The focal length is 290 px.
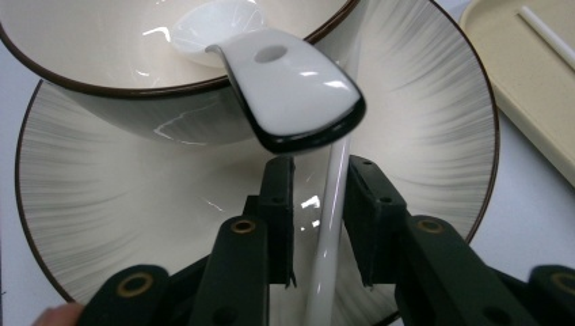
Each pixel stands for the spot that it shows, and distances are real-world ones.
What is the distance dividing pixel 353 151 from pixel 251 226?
2.83 inches

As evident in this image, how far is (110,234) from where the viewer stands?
0.372ft

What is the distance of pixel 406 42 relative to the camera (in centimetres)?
13.5

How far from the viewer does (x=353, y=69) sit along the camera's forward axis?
0.143m

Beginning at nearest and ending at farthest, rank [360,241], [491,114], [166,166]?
[360,241] < [491,114] < [166,166]

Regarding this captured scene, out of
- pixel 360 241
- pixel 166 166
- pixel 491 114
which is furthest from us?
pixel 166 166

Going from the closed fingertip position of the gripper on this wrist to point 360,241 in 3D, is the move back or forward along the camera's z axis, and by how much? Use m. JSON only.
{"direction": "back", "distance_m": 0.034}

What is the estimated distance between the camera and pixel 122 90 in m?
0.066

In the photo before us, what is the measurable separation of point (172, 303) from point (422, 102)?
12.1cm

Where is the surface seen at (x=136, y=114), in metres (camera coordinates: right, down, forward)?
(-0.037, -0.012, 0.073)

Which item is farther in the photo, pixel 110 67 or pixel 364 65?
pixel 364 65

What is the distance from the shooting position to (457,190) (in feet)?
0.331

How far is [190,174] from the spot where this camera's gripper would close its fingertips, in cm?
5.5

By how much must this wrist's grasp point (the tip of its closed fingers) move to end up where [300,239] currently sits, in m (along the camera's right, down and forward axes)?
(-0.005, 0.024, 0.003)

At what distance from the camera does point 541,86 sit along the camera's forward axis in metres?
0.138

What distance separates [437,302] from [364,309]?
3.3cm

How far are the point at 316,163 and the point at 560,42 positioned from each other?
0.454ft

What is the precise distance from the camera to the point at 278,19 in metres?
0.133

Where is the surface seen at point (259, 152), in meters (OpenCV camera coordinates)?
(-0.012, -0.004, 0.129)

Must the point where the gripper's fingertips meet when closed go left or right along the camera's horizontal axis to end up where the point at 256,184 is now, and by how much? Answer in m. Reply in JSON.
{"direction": "left", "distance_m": 0.023}

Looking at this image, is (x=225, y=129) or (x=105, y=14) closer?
(x=225, y=129)

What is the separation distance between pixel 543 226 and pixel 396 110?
0.242 ft

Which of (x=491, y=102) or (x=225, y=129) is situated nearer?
(x=225, y=129)

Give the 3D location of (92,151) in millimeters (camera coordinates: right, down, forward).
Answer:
(-85, -5, 128)

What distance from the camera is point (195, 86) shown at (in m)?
0.065

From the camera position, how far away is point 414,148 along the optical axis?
0.123 m

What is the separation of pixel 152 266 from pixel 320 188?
0.075m
